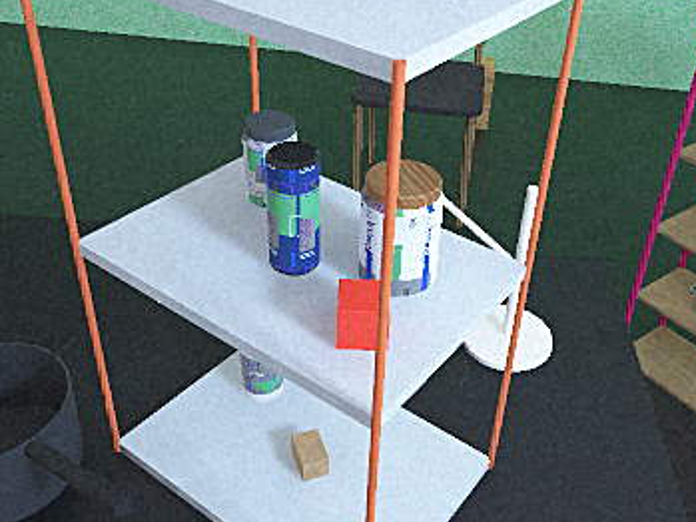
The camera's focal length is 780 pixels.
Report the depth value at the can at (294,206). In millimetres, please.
roughly 757 mm

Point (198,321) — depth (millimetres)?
roughly 769 mm

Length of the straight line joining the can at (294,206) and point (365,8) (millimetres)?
roughly 255 mm

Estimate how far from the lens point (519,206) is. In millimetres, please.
roughly 2880 mm

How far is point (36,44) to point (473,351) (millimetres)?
roughly 754 mm

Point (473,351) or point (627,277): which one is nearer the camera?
point (473,351)

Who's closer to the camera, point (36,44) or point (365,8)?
point (365,8)

